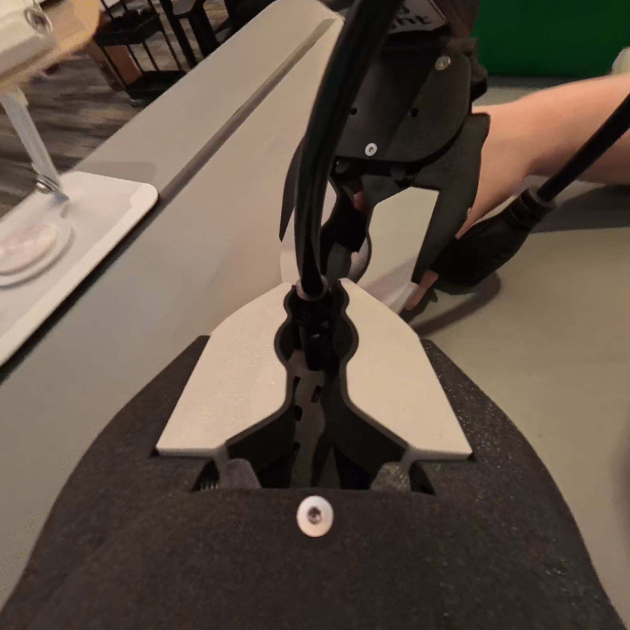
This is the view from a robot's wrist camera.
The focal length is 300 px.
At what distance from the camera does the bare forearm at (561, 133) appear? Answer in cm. 17.1
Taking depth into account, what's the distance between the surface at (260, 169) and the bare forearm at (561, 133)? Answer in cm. 24.4
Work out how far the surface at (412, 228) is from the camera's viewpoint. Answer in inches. 5.2
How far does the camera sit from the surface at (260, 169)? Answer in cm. 30.4
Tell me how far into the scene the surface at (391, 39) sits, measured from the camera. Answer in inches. 5.1
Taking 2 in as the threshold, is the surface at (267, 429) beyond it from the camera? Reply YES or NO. YES
